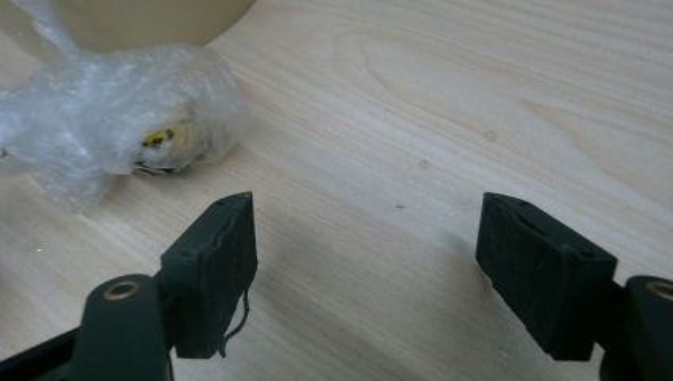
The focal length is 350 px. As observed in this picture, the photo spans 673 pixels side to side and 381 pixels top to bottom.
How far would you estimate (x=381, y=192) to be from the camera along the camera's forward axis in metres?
0.121

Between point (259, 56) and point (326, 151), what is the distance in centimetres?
6.0

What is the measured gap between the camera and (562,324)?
0.064m

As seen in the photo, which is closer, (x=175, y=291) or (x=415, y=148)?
(x=175, y=291)

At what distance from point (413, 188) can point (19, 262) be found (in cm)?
13.9

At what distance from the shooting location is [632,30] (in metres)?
0.146

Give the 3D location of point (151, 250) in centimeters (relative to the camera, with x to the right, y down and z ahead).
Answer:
(-6.3, 2.1, 11.8)

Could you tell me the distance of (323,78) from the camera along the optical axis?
0.146 metres

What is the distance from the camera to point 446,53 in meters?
0.147

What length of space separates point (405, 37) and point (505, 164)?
0.238 feet

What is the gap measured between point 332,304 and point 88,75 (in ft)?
0.348

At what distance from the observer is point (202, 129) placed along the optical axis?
0.115m

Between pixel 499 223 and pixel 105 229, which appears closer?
pixel 499 223

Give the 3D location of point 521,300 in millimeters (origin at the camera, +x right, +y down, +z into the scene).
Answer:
(40, 24, 74)

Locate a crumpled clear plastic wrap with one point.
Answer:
(119, 119)

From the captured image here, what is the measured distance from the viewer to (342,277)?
109mm

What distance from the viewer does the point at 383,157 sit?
0.127 m

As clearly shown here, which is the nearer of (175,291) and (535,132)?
(175,291)
